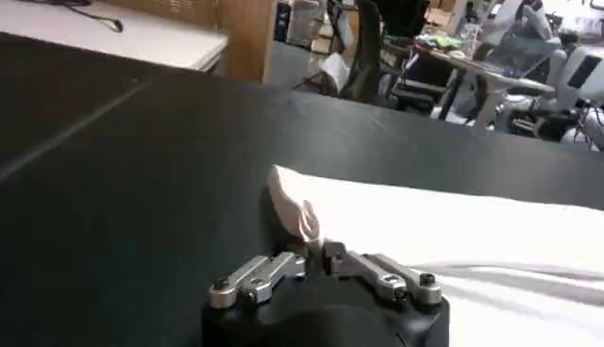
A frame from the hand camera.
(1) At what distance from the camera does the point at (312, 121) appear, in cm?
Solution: 42.7 centimetres
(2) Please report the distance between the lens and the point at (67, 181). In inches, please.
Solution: 9.4 inches
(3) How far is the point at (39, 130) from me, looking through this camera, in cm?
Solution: 28.6 centimetres
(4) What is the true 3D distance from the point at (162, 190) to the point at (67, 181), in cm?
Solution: 7.0 centimetres
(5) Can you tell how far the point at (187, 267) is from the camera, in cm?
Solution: 19.5 centimetres
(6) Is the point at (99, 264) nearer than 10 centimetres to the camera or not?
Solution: No
